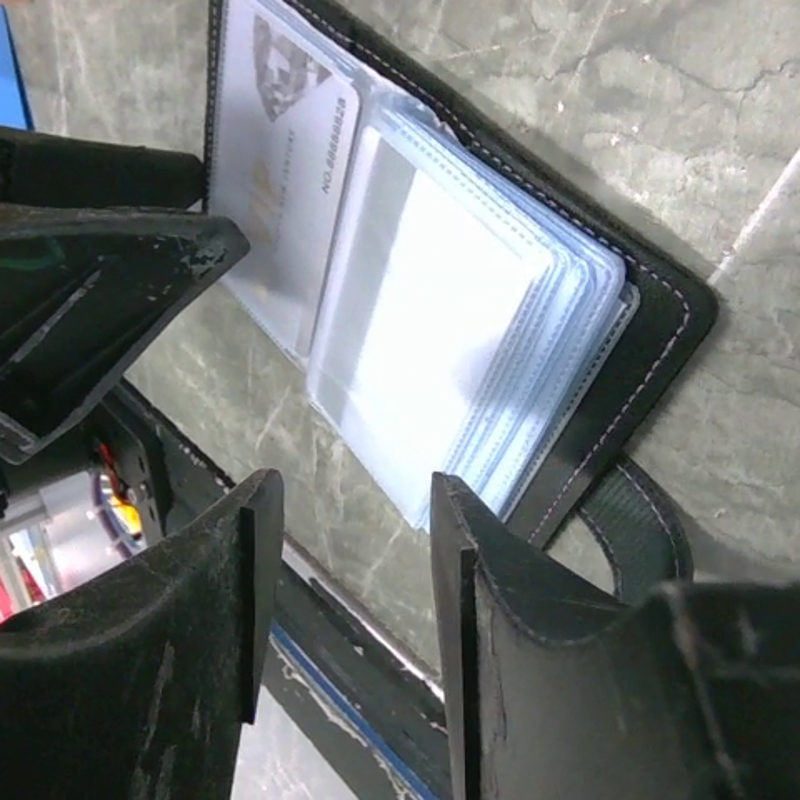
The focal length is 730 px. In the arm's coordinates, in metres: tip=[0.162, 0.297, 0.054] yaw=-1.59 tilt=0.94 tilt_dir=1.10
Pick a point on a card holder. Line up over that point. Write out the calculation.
Card holder: at (364, 167)
Spot straight below the gripper: (471, 433)
Gap right in the image ≈ -0.036 m
Gap up in the image ≈ 0.054 m
Image right, in the arm's axes = (cos(yaw), sin(yaw)) = (cos(-1.59), sin(-1.59)) = (-0.019, -1.000)
Image up, in the arm's axes = (-sin(yaw), cos(yaw)) = (1.000, -0.019)
Move = gap right · image right + gap up · image up = -0.036 · (-0.019, -1.000) + 0.054 · (1.000, -0.019) = (0.055, 0.035) m
New position = tip + move = (0.162, 0.297) + (0.055, 0.035) = (0.217, 0.332) m
Distance to move = √(0.055² + 0.035²) = 0.065 m
Already lined up (within 0.02 m)? 0.065 ≥ 0.02, so no
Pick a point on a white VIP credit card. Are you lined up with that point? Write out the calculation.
White VIP credit card: at (290, 100)
Spot straight below the gripper: (471, 433)
Gap right in the image ≈ -0.065 m
Gap up in the image ≈ 0.066 m
Image right, in the arm's axes = (cos(yaw), sin(yaw)) = (cos(-1.59), sin(-1.59)) = (-0.019, -1.000)
Image up, in the arm's axes = (-sin(yaw), cos(yaw)) = (1.000, -0.019)
Move = gap right · image right + gap up · image up = -0.065 · (-0.019, -1.000) + 0.066 · (1.000, -0.019) = (0.067, 0.064) m
New position = tip + move = (0.162, 0.297) + (0.067, 0.064) = (0.229, 0.361) m
Distance to move = √(0.067² + 0.064²) = 0.093 m
Lined up (within 0.02 m)? 0.093 ≥ 0.02, so no
